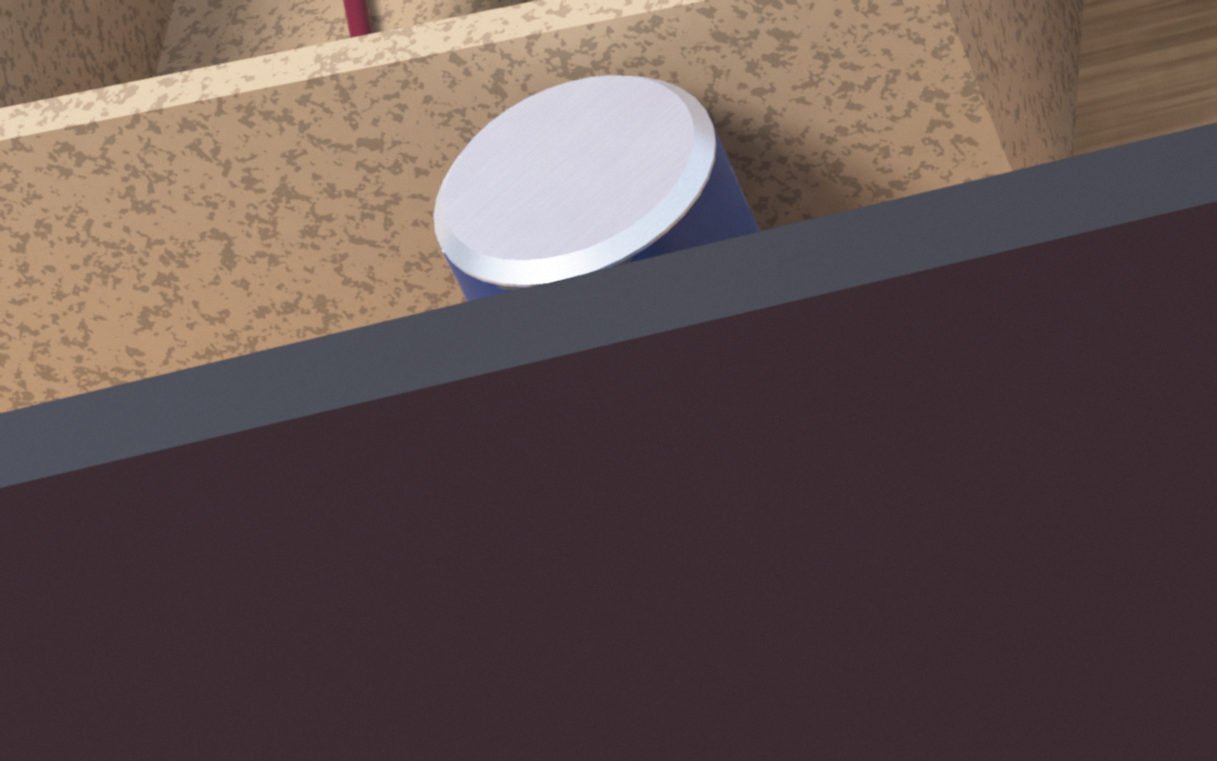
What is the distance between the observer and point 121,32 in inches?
64.24

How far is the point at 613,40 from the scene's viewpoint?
140.3 centimetres

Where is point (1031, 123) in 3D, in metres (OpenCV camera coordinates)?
(0.110, -0.067, 1.449)

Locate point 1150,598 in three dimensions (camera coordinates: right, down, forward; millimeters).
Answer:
(97, 39, 998)

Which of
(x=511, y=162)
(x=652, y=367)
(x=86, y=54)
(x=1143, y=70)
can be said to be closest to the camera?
(x=652, y=367)

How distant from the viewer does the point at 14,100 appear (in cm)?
155.0

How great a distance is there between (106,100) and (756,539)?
49.2cm

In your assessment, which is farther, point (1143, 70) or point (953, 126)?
point (1143, 70)

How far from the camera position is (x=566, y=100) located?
1398mm

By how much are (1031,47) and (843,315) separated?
1.709 feet

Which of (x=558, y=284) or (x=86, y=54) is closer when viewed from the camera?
(x=558, y=284)

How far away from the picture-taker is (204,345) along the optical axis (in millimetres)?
1495

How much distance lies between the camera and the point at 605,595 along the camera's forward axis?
3.288 feet

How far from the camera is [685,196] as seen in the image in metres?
1.359

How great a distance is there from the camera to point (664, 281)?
0.967 m

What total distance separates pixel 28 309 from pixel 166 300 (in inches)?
1.52

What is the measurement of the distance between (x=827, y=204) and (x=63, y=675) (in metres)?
0.453

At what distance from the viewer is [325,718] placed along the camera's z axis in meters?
1.027

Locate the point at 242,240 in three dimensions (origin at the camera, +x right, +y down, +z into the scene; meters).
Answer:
(-0.096, -0.037, 1.466)

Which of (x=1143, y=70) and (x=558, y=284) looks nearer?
(x=558, y=284)

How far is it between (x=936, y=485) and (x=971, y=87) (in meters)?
0.432

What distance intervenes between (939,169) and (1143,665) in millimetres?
426

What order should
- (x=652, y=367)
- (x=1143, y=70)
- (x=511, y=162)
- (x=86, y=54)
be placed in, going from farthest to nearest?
1. (x=86, y=54)
2. (x=1143, y=70)
3. (x=511, y=162)
4. (x=652, y=367)
